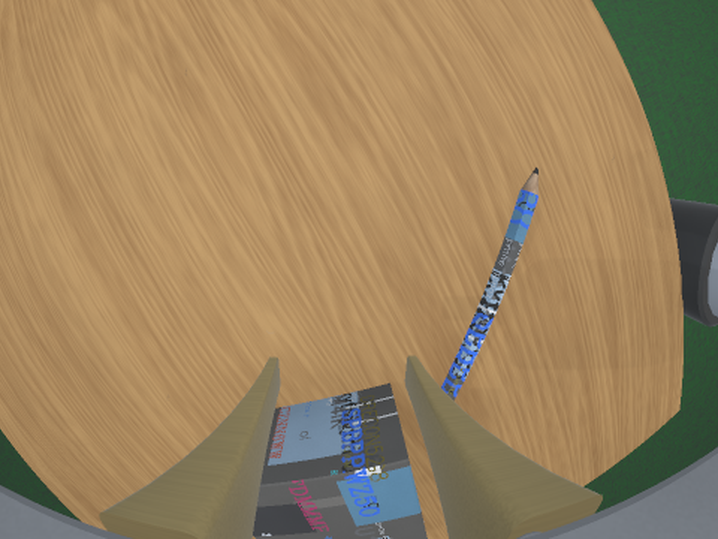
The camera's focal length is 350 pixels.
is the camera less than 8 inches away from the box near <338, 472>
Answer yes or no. yes
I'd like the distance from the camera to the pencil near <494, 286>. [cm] It's 15.8 centimetres away.
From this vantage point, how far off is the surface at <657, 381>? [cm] Approximately 19.7 centimetres.
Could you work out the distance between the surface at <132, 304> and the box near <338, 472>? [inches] About 5.3 inches apart.
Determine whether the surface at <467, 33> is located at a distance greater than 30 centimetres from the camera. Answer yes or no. no
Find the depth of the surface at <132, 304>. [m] It's about 0.159 metres away.
